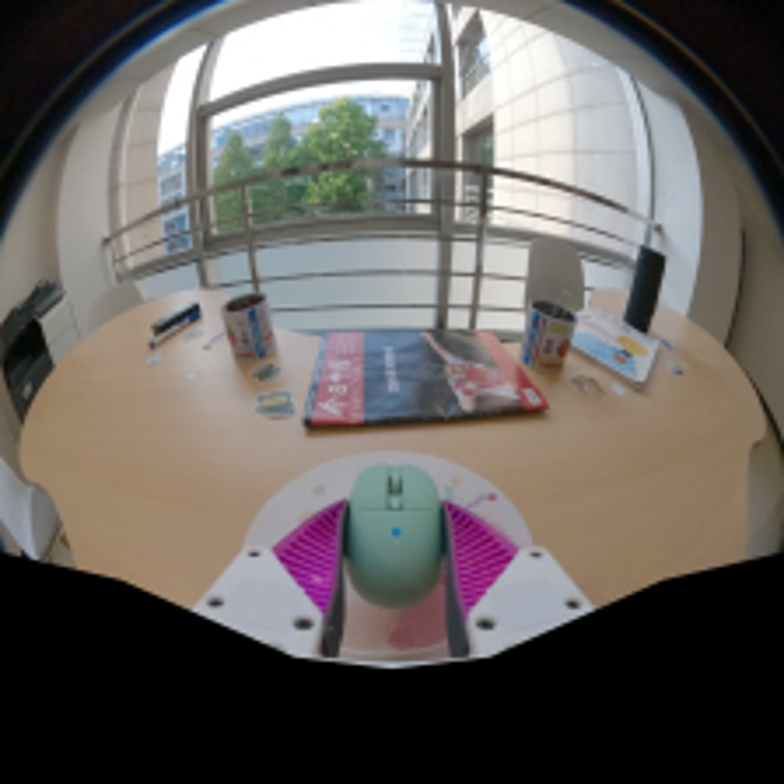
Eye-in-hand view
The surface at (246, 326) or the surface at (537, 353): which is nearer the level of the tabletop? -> The surface at (537, 353) is lower.
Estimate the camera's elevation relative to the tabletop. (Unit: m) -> It's 0.231 m up.
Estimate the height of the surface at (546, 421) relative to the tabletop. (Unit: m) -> It's 0.000 m up.
